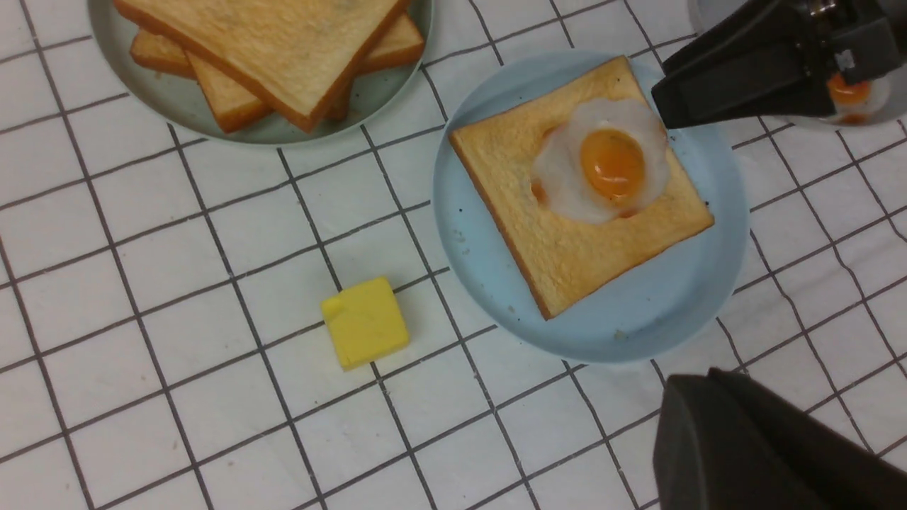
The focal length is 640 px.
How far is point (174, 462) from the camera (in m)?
0.310
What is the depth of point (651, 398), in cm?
35.7
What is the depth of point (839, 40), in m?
0.257
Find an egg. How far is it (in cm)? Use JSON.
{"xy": [602, 166], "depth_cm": 35.5}
